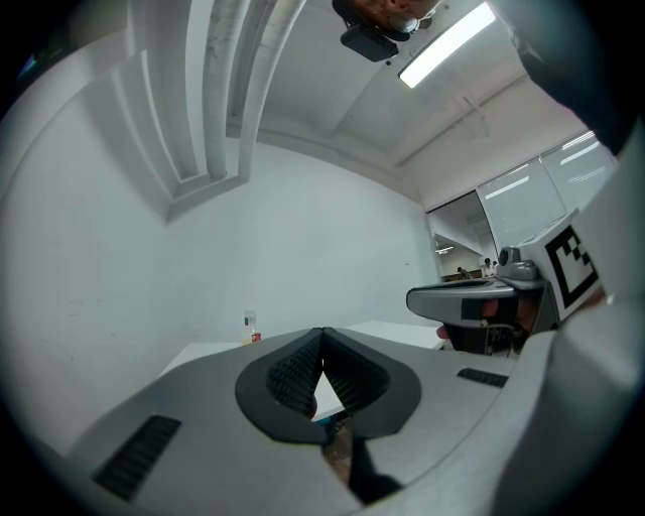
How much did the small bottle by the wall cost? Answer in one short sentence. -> The photo doesn't show what the bottle cost, so I can't tell.
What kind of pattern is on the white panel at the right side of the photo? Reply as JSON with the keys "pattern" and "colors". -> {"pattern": "square marker with a blocky checkered design", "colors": ["black", "white"]}
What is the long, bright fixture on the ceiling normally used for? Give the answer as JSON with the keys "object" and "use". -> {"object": "ceiling light", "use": "lighting up the room"}
Pixel (351, 133) and the spot near (404, 331): which of them is farther from the lens? -> pixel (351, 133)
